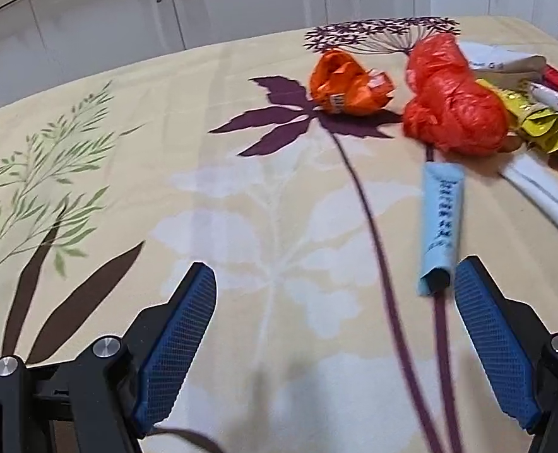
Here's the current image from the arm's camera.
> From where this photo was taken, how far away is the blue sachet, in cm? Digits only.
15.9
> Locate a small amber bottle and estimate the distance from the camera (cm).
Not in frame
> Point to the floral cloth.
(x=140, y=199)
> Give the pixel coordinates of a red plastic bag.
(x=456, y=111)
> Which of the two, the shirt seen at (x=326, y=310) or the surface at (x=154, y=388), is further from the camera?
No shirt in view
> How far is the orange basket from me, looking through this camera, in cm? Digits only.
Not in the image
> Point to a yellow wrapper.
(x=538, y=123)
